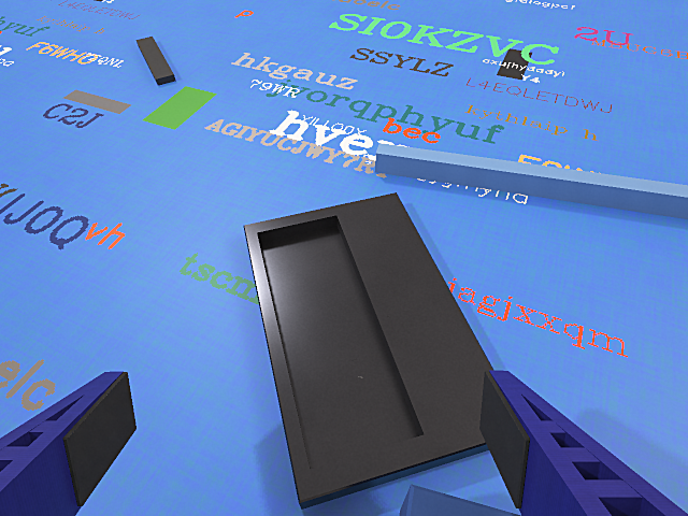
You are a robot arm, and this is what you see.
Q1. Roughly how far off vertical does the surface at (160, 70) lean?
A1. 90 deg

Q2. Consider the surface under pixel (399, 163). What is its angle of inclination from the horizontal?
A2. 90 deg

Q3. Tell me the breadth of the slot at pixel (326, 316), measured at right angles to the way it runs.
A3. 1.4 inches

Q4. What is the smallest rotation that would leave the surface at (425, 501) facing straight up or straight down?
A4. 0 deg

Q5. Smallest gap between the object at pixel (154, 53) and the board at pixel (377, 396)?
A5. 6.1 inches

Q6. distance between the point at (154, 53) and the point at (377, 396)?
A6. 11.2 inches

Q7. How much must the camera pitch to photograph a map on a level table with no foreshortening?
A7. 40 deg

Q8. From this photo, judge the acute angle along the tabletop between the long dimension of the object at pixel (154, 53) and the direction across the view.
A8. 62 deg

